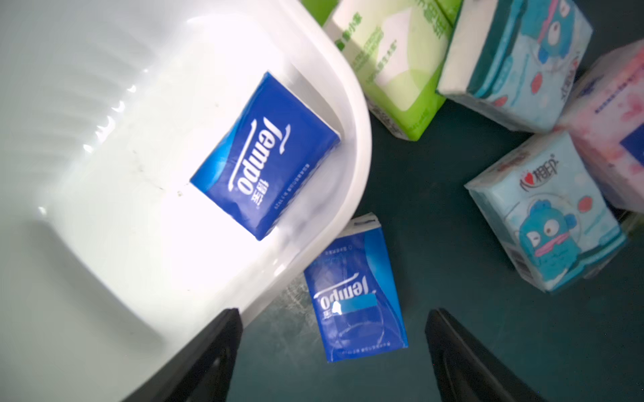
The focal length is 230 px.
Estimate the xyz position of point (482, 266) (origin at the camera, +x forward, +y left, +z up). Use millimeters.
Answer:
(160, -111, -46)

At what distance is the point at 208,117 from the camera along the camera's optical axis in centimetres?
15.0

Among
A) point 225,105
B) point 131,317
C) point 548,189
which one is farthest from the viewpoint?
point 131,317

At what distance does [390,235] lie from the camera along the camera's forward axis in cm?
16.2

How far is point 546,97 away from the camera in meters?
0.114

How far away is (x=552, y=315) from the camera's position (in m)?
0.161

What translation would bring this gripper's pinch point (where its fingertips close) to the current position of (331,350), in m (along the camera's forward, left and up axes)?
(0.039, 0.002, -0.034)

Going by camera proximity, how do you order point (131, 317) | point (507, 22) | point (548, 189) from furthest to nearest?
point (131, 317) → point (548, 189) → point (507, 22)

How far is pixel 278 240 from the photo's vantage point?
164 mm

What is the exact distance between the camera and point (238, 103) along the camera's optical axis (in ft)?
0.486

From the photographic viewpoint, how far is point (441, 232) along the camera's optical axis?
0.525ft

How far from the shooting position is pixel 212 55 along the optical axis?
0.145 m

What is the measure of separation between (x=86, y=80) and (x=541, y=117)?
250mm

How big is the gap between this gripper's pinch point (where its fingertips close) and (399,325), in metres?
0.055

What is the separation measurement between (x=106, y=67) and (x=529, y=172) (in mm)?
242

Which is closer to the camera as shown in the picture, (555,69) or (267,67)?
(555,69)

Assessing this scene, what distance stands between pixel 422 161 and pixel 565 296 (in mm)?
136

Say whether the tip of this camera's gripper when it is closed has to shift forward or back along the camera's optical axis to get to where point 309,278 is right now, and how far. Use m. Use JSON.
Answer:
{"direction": "forward", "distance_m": 0.039}

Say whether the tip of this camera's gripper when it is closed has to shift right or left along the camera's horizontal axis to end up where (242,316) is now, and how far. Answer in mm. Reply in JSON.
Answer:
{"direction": "left", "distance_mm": 43}

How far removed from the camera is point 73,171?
0.155m

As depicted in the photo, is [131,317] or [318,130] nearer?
[318,130]

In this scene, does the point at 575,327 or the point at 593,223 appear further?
the point at 575,327

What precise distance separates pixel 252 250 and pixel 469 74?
0.526 ft

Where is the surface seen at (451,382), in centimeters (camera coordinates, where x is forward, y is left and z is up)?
(8.0, -4.4, -6.1)

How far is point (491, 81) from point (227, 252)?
0.182 metres

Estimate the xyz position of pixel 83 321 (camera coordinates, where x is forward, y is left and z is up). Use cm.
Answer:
(15.4, 16.6, -7.9)
